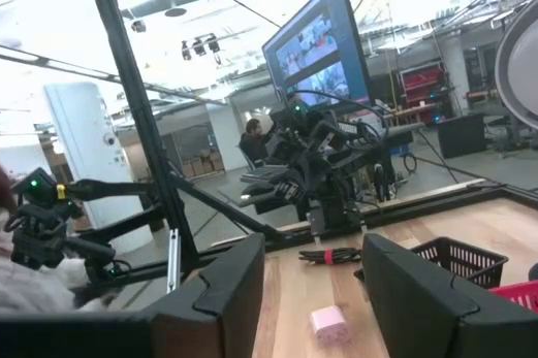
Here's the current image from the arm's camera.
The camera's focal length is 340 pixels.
In the wrist camera image, the vertical offset of the black bin located at (469, 261) from the gripper's pointing line is 7.7 in down.
For alignment with the black bin located at (469, 261), the direction of travel is right.
Projected onto the approach axis, the distance from the fingertips to the black bin located at (469, 261) comes to 11.5 in.
